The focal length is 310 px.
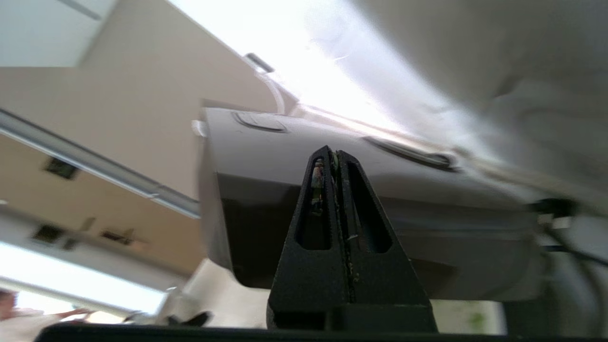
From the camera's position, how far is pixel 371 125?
75.8cm

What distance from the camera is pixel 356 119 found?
2.608 ft

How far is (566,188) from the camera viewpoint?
0.372 m

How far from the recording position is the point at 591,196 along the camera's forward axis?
1.138ft

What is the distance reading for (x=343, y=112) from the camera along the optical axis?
0.828 m

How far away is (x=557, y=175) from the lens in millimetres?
384

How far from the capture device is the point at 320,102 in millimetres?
906

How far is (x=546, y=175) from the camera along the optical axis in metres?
0.401
